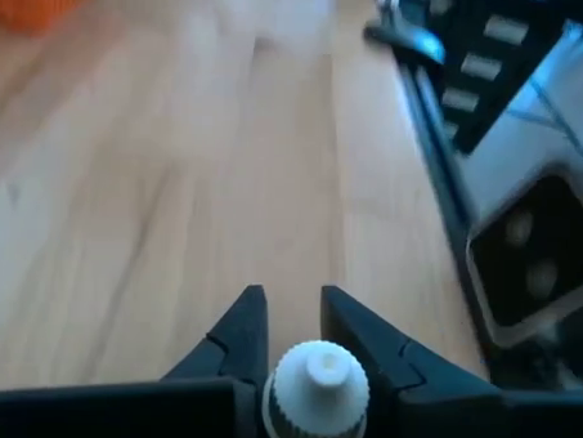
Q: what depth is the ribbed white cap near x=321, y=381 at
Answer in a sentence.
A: Its depth is about 6.0 centimeters.
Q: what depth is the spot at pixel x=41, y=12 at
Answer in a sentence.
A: Its depth is about 18.3 centimeters.
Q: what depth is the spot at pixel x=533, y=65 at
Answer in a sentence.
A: Its depth is about 50.9 centimeters.
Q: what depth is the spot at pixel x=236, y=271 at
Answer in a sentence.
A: Its depth is about 13.2 centimeters.
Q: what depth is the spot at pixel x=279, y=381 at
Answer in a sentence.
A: Its depth is about 6.2 centimeters.
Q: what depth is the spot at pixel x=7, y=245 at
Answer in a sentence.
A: Its depth is about 11.4 centimeters.
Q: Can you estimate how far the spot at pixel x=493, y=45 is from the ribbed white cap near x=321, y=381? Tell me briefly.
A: 53.4 centimeters
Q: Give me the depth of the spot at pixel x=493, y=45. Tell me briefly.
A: Roughly 49.4 centimeters.
